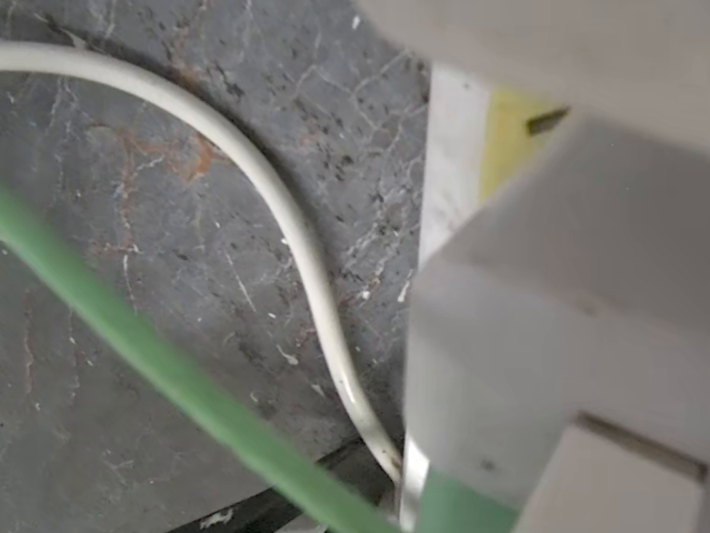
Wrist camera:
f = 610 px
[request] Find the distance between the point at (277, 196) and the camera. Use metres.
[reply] 0.172 m from the camera.
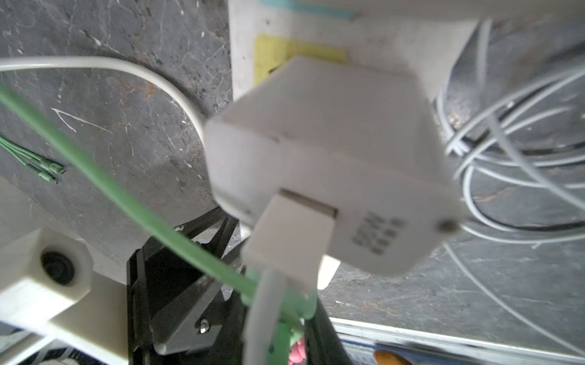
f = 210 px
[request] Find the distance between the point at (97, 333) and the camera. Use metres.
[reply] 0.114 m from the camera.
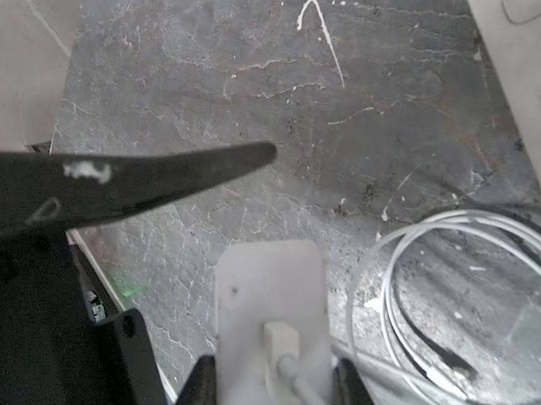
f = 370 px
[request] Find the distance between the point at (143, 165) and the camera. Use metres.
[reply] 0.102 m from the camera.
